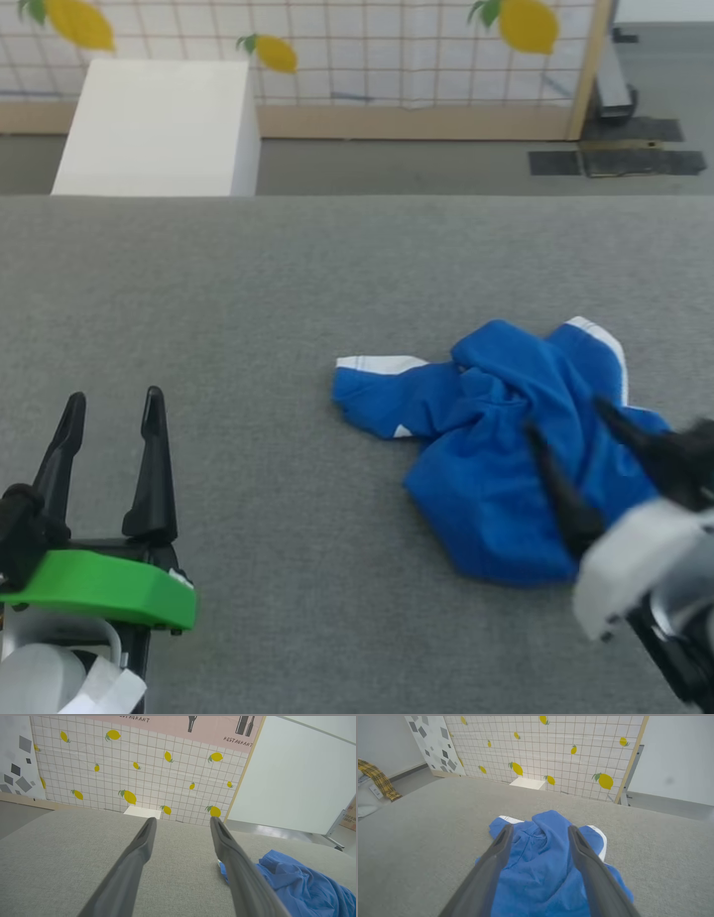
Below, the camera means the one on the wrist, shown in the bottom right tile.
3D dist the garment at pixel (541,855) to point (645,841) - 21cm
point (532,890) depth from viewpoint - 16cm
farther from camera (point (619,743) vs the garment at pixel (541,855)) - point (619,743)
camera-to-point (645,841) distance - 25cm
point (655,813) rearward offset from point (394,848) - 5cm
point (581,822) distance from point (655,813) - 19cm
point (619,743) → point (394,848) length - 89cm
